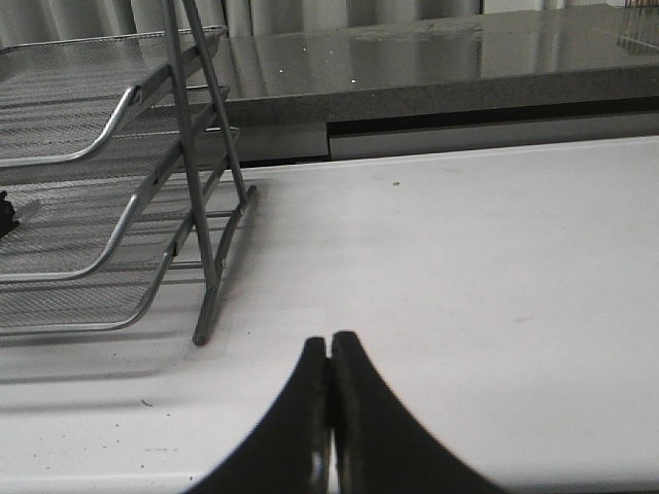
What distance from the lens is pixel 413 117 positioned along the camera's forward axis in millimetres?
681

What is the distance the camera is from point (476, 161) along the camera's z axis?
2.130 feet

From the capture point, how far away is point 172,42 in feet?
1.219

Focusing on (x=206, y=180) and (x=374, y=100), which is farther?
(x=374, y=100)

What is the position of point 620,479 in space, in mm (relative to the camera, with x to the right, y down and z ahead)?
(157, 131, 273)

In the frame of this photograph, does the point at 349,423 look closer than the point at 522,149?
Yes

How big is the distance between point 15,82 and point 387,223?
0.436 m

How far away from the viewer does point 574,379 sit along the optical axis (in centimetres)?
33.1

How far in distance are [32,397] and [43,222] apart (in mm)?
281

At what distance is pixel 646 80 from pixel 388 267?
1.423 feet

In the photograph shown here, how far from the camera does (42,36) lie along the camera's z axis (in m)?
1.263

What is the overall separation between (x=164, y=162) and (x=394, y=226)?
249 millimetres

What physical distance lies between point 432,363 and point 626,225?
0.269m

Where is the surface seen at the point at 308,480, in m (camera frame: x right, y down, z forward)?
(-0.002, 0.030, 0.062)

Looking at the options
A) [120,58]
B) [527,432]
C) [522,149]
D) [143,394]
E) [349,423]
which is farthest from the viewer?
[522,149]

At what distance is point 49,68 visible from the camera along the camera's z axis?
58.9 cm

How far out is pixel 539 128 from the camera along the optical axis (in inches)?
26.23

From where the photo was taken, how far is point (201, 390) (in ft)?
1.157

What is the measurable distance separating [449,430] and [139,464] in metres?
0.187

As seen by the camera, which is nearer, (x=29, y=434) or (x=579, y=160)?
(x=29, y=434)

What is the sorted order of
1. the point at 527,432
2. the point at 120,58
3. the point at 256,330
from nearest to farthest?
the point at 527,432 < the point at 256,330 < the point at 120,58

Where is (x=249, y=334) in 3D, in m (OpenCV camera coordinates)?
(-0.060, 0.079, 0.399)

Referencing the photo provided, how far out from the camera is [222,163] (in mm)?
533
